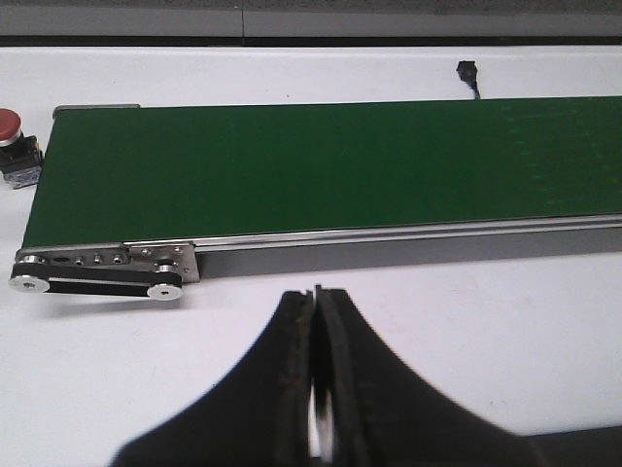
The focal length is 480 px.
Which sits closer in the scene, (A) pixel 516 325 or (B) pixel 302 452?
(B) pixel 302 452

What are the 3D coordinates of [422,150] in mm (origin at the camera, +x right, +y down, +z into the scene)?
(104, -58, 449)

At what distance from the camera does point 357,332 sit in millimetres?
96

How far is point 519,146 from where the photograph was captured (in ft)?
1.504

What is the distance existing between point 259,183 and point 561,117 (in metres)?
0.313

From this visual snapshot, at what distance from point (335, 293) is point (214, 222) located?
0.938 ft

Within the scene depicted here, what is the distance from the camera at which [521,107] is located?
0.488 m

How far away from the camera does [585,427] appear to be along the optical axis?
38.7 cm

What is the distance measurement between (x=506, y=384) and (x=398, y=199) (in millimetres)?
178

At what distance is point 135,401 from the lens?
373mm

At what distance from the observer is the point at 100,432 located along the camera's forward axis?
0.359 m

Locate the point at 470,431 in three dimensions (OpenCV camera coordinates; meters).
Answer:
(0.021, 0.029, 0.063)

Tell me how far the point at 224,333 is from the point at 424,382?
1.161 ft

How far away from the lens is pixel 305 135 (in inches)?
17.72

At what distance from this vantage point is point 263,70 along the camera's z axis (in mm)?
599

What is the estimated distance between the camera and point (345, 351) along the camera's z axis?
0.087 meters

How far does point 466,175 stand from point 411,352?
0.542 ft

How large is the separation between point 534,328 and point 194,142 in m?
0.350

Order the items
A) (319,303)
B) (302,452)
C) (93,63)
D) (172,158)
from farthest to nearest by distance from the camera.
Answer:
(93,63) > (172,158) > (319,303) > (302,452)

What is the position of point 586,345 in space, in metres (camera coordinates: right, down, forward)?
(0.243, 0.118, 0.426)

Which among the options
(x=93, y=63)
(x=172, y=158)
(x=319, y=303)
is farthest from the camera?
(x=93, y=63)

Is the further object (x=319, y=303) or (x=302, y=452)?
(x=319, y=303)

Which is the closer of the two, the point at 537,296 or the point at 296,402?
the point at 296,402
